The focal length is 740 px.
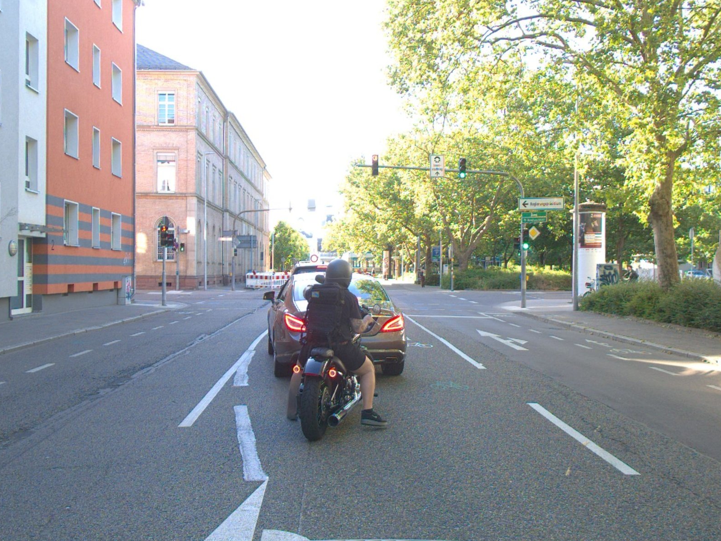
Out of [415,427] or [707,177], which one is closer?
[415,427]

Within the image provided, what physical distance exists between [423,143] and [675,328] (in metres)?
35.5

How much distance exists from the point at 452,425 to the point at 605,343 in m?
10.1

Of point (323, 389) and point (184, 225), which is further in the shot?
point (184, 225)

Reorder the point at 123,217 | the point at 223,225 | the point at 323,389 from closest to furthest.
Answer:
the point at 323,389, the point at 123,217, the point at 223,225

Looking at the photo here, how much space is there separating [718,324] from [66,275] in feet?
60.9

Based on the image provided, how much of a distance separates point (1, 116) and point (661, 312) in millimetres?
18090

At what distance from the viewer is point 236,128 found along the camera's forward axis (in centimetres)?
6483

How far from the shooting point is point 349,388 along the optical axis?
6869 millimetres

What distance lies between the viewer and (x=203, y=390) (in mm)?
9314

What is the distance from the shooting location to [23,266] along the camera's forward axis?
21.0 m

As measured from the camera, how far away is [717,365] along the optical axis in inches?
502

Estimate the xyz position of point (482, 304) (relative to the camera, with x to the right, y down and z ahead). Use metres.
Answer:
(5.46, 1.44, 33.03)

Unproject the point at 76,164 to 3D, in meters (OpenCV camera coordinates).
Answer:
(-9.32, -3.32, 23.99)

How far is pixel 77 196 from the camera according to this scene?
24.1 m

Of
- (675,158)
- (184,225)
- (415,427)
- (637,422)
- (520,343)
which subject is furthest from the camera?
(184,225)

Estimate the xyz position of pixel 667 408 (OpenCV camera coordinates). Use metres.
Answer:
(3.50, 1.50, 8.47)

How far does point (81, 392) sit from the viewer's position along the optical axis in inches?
369

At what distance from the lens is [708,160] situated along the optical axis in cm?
2176

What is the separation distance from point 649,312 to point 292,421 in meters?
17.1

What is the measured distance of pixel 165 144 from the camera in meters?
47.8

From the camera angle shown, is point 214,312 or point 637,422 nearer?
point 637,422

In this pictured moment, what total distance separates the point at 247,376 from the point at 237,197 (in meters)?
57.9
